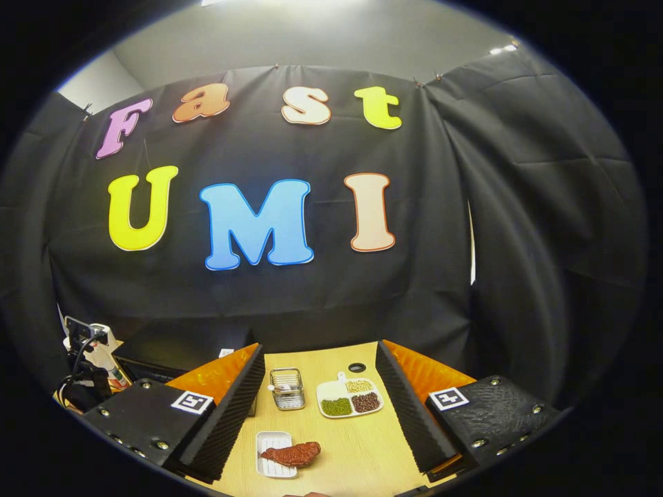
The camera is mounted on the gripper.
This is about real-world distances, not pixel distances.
Straight-line distance, pixel <212, 224> to pixel <244, 189>: 0.161 metres.
The camera's distance to pixel <485, 155> comes out to 0.587 metres.
The distance from the camera to pixel <244, 189> is 0.629 metres.
The depth at pixel <217, 139> is 0.593 metres.
The Euclidean distance from pixel <462, 132> to pixel <484, 282> measures 0.657 metres.
Seen from the camera, pixel <212, 224> lies at a depth of 0.609 metres.
Pixel <484, 282> sits 0.652 metres from the camera.
The direct distance between pixel <346, 226> and pixel <217, 139> works out to 0.559 metres.
